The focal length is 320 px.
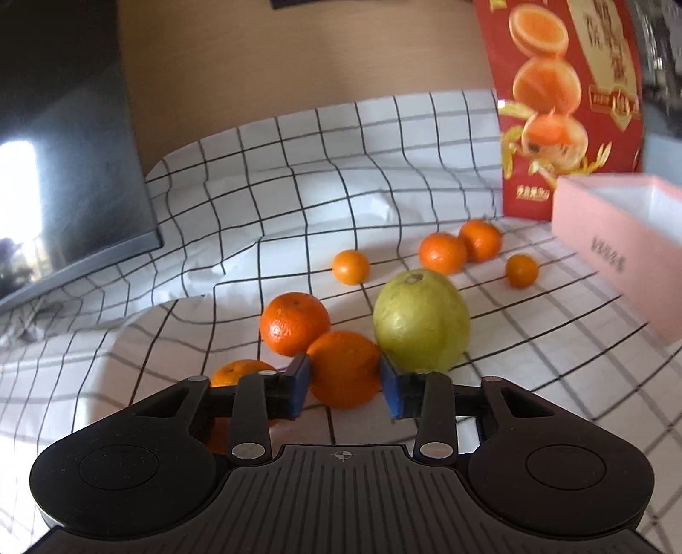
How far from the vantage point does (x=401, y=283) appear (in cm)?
17.2

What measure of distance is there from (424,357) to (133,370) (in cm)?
20.1

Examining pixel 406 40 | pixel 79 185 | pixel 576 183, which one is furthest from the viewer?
pixel 406 40

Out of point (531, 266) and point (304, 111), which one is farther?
point (304, 111)

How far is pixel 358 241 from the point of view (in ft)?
1.007

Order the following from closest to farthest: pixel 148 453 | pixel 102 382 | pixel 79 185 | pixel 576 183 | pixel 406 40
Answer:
pixel 148 453 → pixel 102 382 → pixel 79 185 → pixel 576 183 → pixel 406 40

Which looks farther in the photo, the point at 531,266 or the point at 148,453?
the point at 531,266

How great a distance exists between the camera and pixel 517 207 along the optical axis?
343 millimetres

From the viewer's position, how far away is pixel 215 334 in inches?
10.50

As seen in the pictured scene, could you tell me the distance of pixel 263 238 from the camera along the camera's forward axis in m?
0.314

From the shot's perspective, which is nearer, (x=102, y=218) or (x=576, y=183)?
(x=102, y=218)

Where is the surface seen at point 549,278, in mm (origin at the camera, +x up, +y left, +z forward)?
(2, -185, 241)

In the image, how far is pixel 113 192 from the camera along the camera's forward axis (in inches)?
8.18

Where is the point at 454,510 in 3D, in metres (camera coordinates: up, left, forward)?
(-0.038, -0.019, 0.040)

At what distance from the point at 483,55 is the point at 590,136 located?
0.566 ft

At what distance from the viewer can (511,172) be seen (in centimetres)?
32.6

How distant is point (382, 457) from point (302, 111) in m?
0.362

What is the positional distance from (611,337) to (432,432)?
19.9 centimetres

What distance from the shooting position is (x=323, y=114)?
0.334 metres

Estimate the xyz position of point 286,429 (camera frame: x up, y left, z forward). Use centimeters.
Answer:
(-8.9, 3.3, 17.2)

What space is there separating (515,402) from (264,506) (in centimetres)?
7.3

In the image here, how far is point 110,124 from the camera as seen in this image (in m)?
0.185

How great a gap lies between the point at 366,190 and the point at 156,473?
30.4 cm
